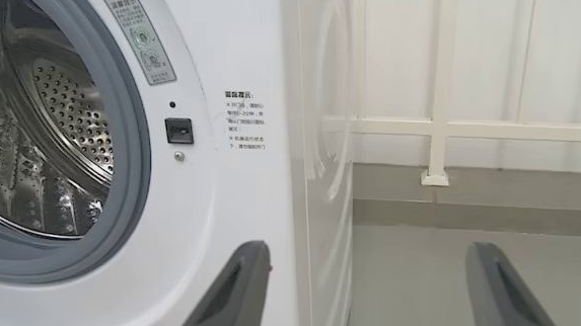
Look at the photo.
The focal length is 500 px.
Prompt: distance camera the spot at (x=237, y=206)
Response: ~43.0 cm

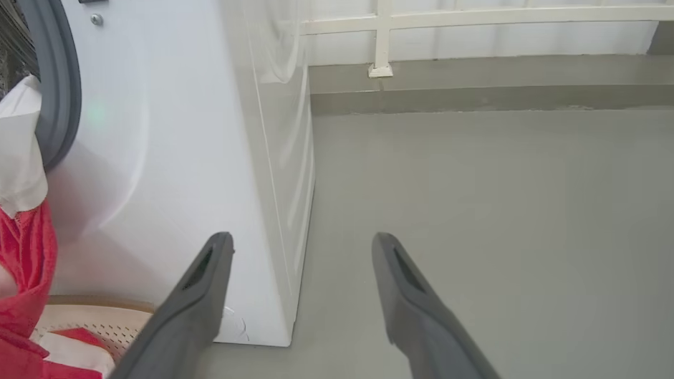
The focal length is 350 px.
Prompt: distance camera the spot at (x=418, y=307)
Response: ~8.2 cm

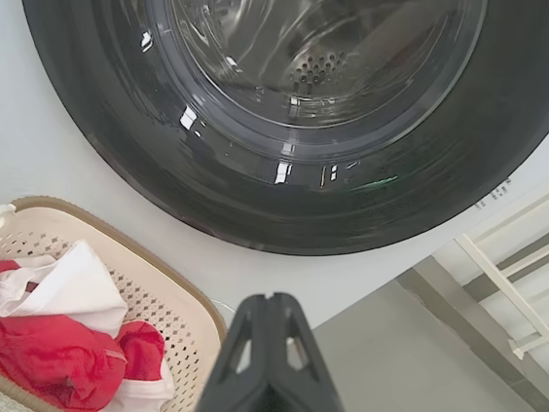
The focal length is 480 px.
Prompt: distance camera the spot at (x=401, y=295)
Response: ~153.8 cm

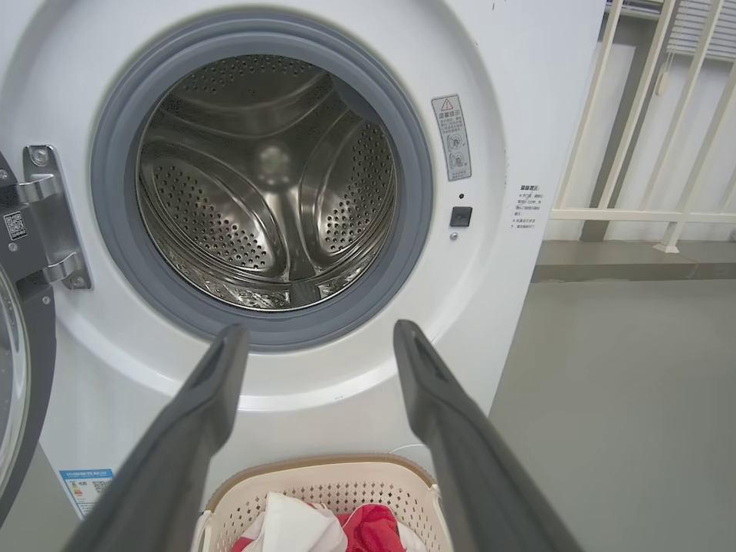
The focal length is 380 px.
Prompt: distance camera the spot at (x=335, y=370)
Response: ~47.3 cm

